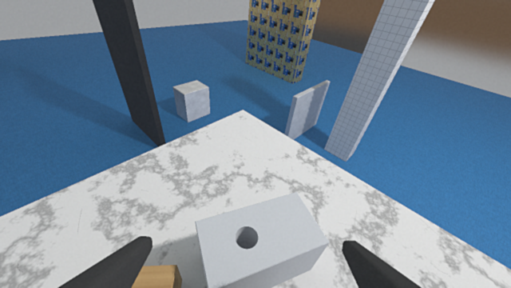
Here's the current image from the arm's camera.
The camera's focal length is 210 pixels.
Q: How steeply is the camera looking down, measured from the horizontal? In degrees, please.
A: About 40°.
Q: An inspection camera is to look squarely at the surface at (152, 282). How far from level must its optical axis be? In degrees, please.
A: About 90°.
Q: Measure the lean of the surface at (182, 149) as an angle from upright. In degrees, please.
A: About 90°.
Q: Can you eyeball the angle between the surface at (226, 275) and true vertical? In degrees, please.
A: About 90°.
